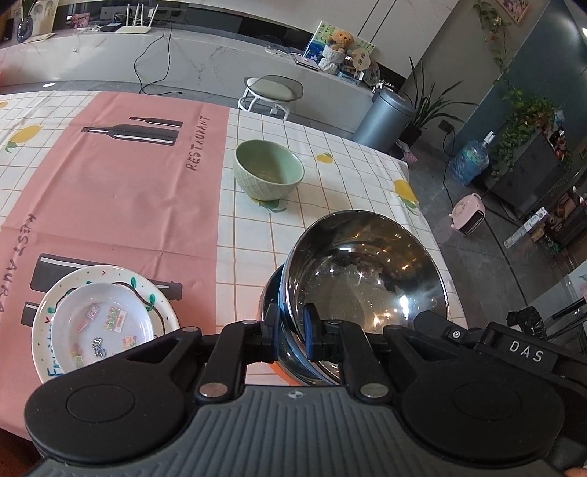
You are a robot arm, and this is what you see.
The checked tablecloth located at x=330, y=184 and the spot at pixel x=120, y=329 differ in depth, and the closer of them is the spot at pixel x=120, y=329.
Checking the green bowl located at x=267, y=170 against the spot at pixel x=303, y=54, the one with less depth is the green bowl located at x=267, y=170.
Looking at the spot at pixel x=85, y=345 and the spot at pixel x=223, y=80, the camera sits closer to the spot at pixel x=85, y=345.
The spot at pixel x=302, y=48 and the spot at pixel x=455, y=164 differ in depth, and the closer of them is the spot at pixel x=302, y=48.
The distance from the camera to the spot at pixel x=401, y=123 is 1.35 meters.
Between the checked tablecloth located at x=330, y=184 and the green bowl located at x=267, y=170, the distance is 0.12 meters.
